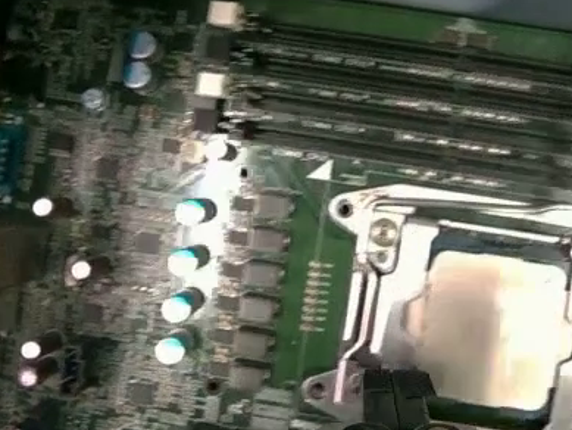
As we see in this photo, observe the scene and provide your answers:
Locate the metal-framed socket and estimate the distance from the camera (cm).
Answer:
(374,296), 17.4 cm

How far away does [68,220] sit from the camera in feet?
0.631

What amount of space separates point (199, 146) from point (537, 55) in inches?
4.21

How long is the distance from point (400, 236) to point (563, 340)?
0.057m

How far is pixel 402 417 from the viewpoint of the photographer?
0.126 meters

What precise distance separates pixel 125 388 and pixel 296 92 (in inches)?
4.19

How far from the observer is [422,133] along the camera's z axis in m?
0.172

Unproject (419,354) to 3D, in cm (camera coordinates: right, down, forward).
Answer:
(3.9, 4.1, 17.1)

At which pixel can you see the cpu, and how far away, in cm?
(493, 318), 16.6 cm

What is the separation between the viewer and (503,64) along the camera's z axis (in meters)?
0.167

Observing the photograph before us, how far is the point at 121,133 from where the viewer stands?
18.8 cm

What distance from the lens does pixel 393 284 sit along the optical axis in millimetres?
172

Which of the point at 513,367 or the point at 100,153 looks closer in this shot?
the point at 513,367

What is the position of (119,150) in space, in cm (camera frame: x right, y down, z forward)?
(-5.2, -2.0, 18.9)

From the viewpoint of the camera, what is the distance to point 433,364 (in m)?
0.171

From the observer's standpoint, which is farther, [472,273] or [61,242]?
[61,242]

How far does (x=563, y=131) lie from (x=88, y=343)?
0.161 meters

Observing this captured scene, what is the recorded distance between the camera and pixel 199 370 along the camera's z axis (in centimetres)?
18.9
